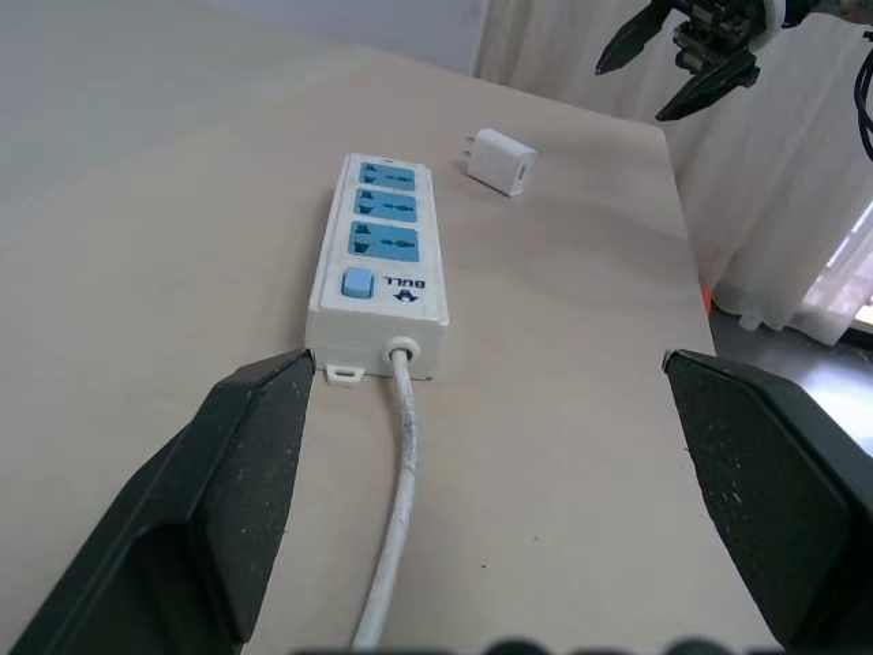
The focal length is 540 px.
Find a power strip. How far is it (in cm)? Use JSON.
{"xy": [377, 300], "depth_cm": 21.3}
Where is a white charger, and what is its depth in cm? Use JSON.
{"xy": [501, 163], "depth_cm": 39.9}
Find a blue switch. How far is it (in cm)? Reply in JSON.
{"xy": [359, 279], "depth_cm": 21.6}
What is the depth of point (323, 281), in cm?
21.9
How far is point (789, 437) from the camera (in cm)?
6.7
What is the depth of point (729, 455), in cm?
8.1
